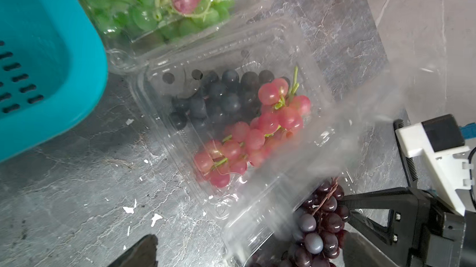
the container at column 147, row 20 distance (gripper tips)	174 mm.
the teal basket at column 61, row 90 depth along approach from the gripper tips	19 mm.
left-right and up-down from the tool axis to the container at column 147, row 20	Left: 83 mm / up: 99 mm.
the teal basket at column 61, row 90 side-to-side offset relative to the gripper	Left: 80 mm.
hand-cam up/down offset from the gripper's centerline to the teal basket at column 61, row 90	Up: 69 mm.
